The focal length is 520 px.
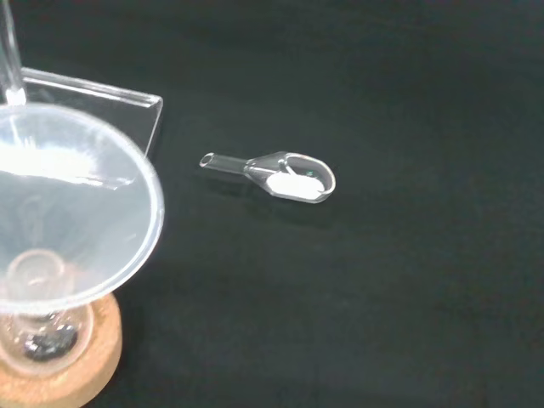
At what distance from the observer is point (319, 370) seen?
338mm

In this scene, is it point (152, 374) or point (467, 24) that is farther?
point (467, 24)

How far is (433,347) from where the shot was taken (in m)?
0.365

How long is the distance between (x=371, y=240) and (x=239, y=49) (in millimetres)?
233

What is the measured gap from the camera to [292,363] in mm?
337

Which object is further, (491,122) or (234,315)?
(491,122)

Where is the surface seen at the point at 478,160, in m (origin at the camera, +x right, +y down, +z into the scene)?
(0.190, -0.042, 0.486)

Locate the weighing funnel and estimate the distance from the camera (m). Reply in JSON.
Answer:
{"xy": [288, 176], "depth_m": 0.414}

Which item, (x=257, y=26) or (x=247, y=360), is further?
(x=257, y=26)

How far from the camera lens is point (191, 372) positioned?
12.64 inches

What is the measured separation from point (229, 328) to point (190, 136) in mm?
169

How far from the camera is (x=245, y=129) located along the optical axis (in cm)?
44.8

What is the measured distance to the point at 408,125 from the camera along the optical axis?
49.4 cm

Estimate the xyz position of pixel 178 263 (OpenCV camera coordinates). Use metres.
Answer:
(-0.067, 0.041, 0.362)

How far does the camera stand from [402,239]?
414mm

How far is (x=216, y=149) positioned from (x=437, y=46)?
0.303 metres

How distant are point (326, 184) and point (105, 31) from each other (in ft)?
0.831

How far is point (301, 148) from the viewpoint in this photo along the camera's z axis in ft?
1.475
